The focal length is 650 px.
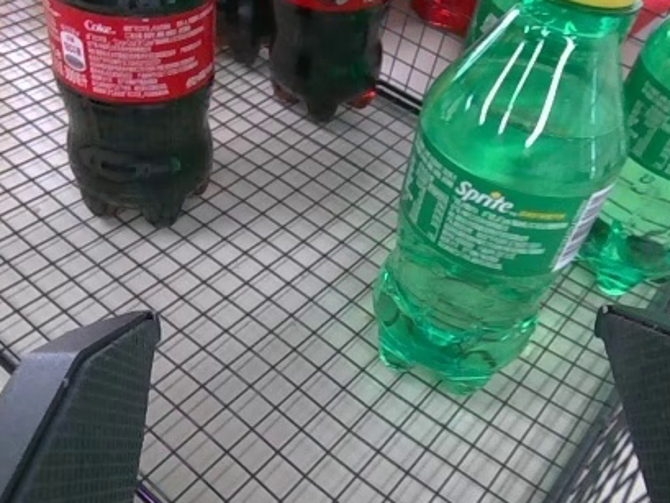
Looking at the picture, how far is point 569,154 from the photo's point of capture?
180 millimetres

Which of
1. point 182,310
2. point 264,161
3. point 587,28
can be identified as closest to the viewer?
point 587,28

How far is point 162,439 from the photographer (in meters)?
0.22

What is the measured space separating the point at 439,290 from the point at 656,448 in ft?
0.42

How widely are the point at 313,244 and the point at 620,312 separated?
0.21 m

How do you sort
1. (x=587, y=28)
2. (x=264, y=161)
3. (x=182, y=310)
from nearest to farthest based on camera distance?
(x=587, y=28) → (x=182, y=310) → (x=264, y=161)

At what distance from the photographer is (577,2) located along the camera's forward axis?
16.2 cm

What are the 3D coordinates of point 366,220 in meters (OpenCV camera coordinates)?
(0.015, -0.015, 0.321)

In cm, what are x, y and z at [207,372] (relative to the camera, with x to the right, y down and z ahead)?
(-4.8, 4.6, 24.3)

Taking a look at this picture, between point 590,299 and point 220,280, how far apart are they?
0.17 metres

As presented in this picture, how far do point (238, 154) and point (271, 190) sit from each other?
3.2 centimetres

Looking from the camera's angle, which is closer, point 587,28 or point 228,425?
point 587,28

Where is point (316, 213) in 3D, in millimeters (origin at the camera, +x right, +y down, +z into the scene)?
(-9, -18, 318)

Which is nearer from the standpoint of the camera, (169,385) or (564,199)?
(564,199)

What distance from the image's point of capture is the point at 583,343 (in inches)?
11.22

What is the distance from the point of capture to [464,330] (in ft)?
0.74

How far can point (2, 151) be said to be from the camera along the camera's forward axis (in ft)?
1.03

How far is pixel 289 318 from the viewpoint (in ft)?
0.88

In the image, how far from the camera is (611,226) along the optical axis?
287mm

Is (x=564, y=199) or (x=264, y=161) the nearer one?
(x=564, y=199)

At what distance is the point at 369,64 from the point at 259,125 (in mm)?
68

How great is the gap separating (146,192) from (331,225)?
88 mm

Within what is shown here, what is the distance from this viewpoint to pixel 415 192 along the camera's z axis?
20.3 centimetres
